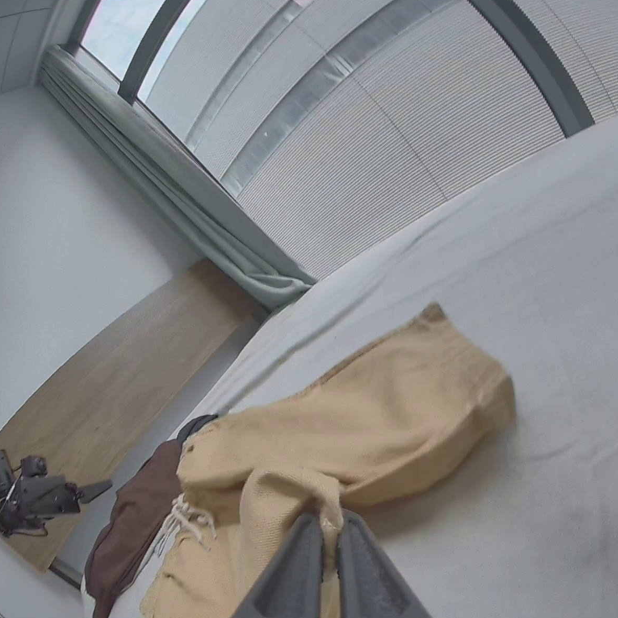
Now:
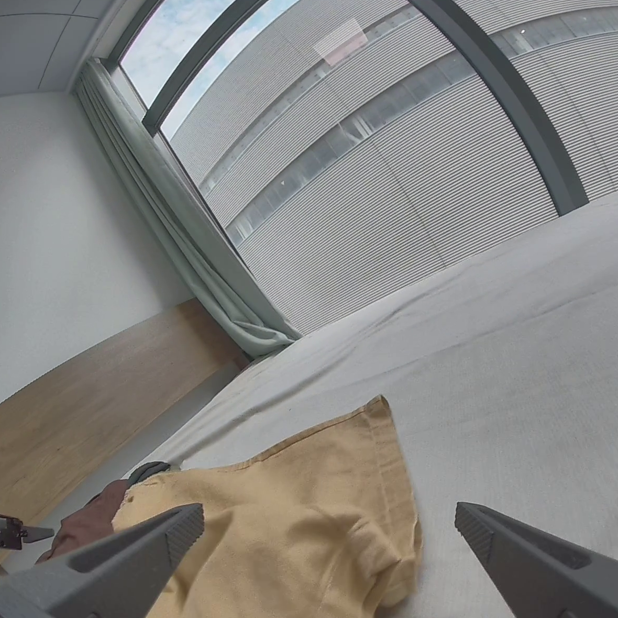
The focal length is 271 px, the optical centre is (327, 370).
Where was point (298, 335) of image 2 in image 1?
[314, 280]
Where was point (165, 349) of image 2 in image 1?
[184, 313]
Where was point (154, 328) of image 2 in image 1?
[169, 294]
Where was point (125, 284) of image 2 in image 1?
[132, 256]
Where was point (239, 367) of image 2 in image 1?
[259, 321]
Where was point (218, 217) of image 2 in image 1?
[213, 174]
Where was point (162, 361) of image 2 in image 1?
[184, 325]
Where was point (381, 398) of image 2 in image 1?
[435, 305]
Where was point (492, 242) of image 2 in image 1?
[502, 166]
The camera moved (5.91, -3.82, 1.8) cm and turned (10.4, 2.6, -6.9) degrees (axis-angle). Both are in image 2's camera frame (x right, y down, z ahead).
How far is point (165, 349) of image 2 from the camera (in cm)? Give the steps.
In image 1: (184, 313)
Lens distortion: too large to triangulate
Depth by eye ≈ 112.2 cm
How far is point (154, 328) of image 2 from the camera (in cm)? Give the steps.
In image 1: (169, 294)
Lens distortion: too large to triangulate
Depth by eye ≈ 111.1 cm
